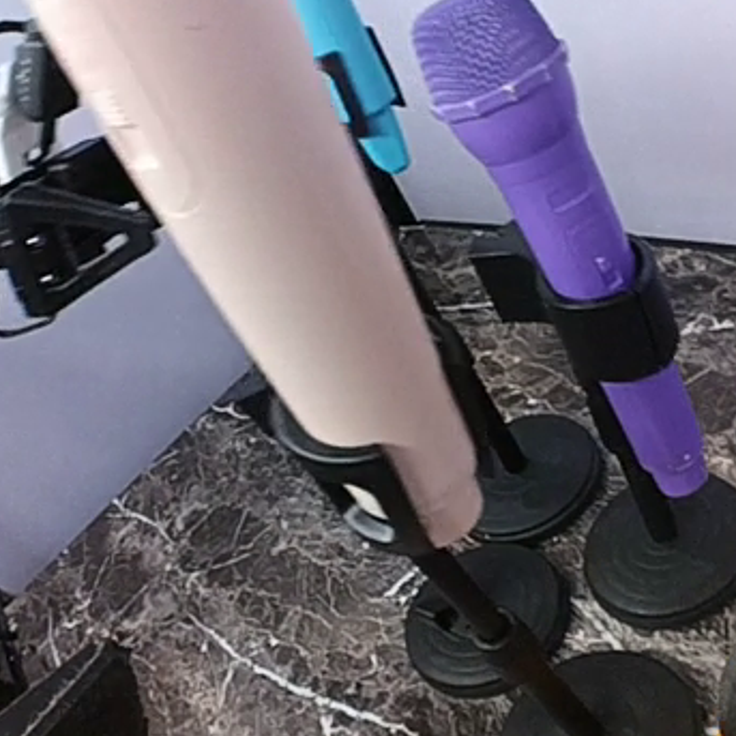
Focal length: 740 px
**Question:** Splitting the photo down the middle, which half would be wrong to throw away if the purple microphone at pixel (490, 56) is needed, left or right?
A) right B) left
**Answer:** A

**Question:** If the arms must not cross, with one working from the image's left and the other from its right, which object goes to the left arm, the blue microphone at pixel (368, 97) or the purple microphone at pixel (490, 56)?
A) the purple microphone B) the blue microphone
**Answer:** B

